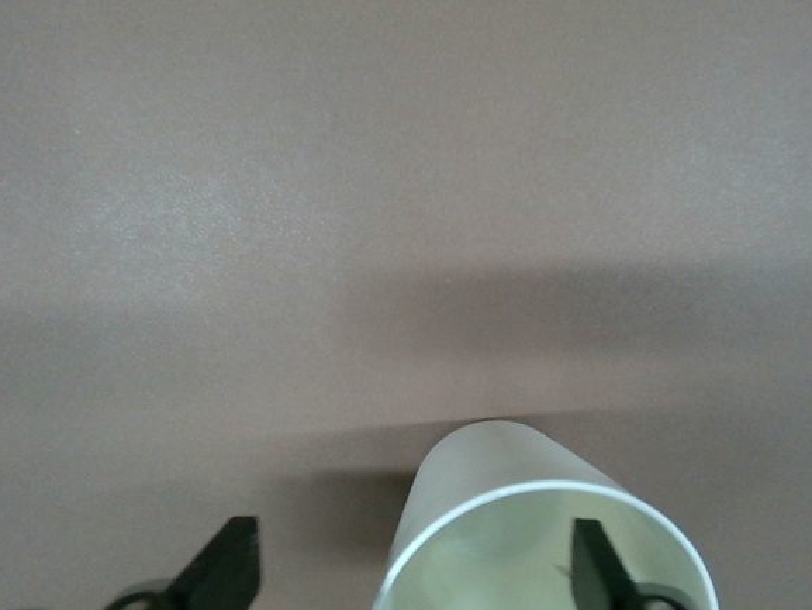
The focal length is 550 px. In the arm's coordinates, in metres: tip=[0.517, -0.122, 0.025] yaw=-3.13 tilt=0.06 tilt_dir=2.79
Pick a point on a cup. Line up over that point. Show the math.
Cup: at (486, 481)
Spot straight below the gripper: (414, 550)
Gap right in the picture ≈ 0.017 m
Gap up in the picture ≈ 0.036 m
Picture right, in the arm's axes = (cos(yaw), sin(yaw)) = (cos(-3.13), sin(-3.13)) = (-1.000, -0.012)
Picture up, in the arm's axes = (-sin(yaw), cos(yaw)) = (0.012, -1.000)
Move = gap right * picture right + gap up * picture up = 0.017 * (-1.000, -0.012) + 0.036 * (0.012, -1.000) = (-0.017, -0.036) m
Goal = tip + move = (0.517, -0.122) + (-0.017, -0.036) = (0.500, -0.158) m
Length of the move = sqrt((-0.017)^2 + (-0.036)^2) = 0.040 m
Lined up before moving (within 0.02 m)? 0.040 >= 0.02, so no
